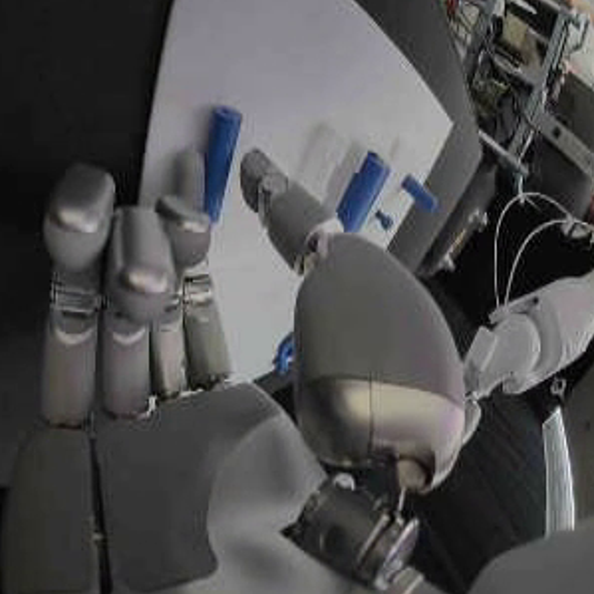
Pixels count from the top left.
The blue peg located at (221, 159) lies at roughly 12cm from the camera.
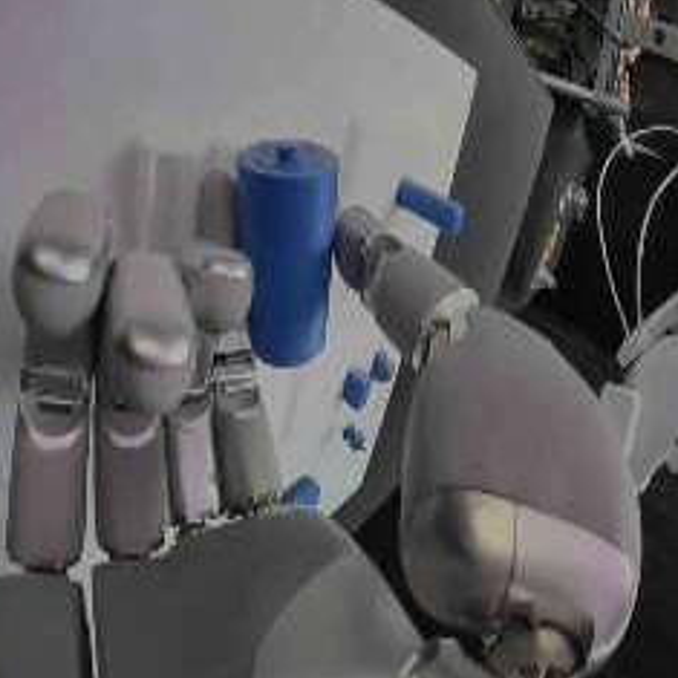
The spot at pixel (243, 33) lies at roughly 12cm from the camera.
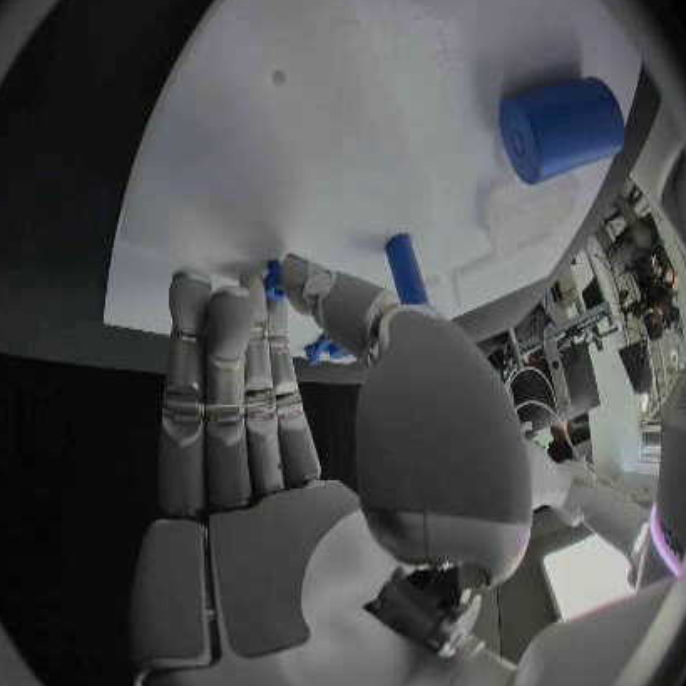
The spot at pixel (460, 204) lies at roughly 12cm from the camera.
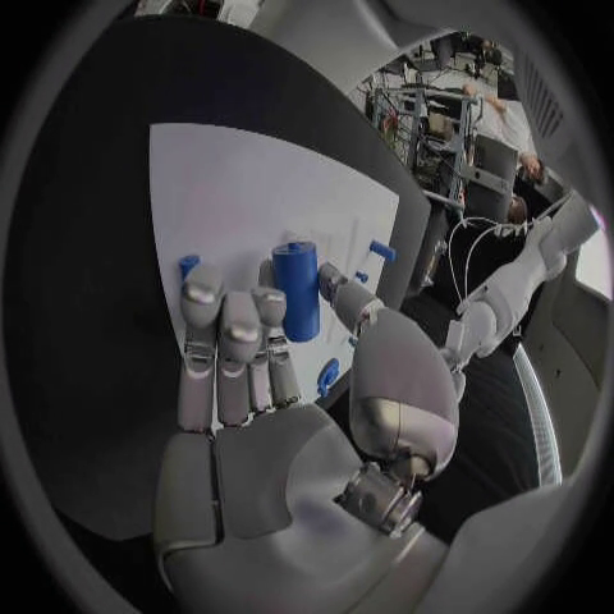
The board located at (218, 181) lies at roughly 10cm from the camera.
